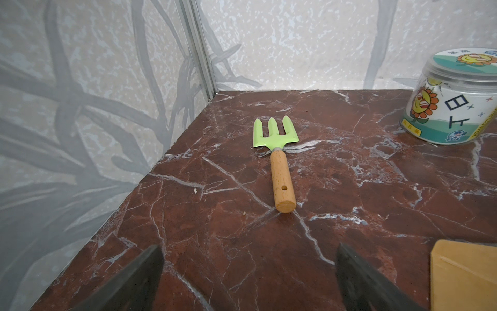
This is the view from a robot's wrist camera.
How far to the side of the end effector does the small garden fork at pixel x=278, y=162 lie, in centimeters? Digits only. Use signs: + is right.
4.0

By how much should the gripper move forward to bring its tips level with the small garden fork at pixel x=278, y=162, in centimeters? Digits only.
13.0

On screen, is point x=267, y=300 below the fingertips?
yes

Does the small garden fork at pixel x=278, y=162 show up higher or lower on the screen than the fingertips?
higher

